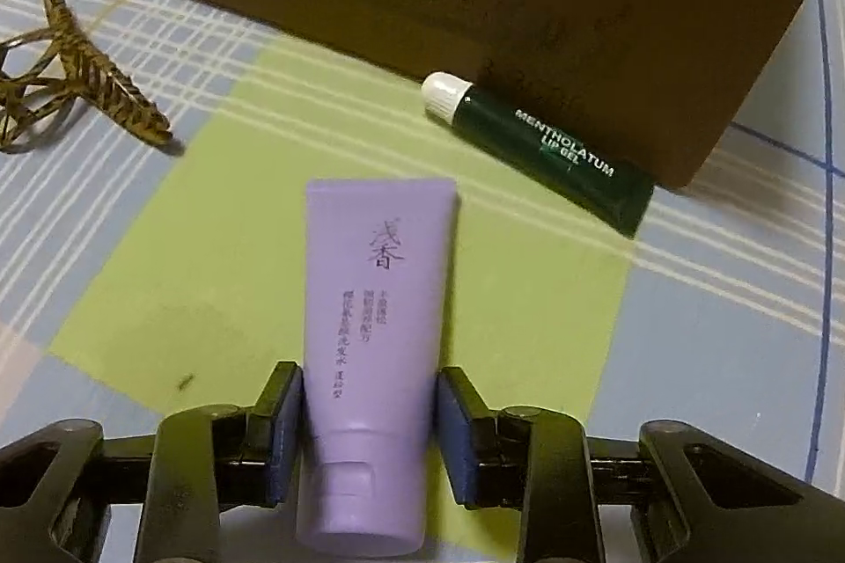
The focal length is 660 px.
Operator: Would the dark green lip gel tube at column 612, row 187 have to move rightward in the image to sit directly above or below the lilac tube at column 377, row 239?
A: no
B: yes
Robot: A: no
Operator: Which side edge of the image does the lilac tube at column 377, row 239 manage to be nearer to than the dark green lip gel tube at column 612, row 187, left or right?
A: left
B: right
Robot: A: left
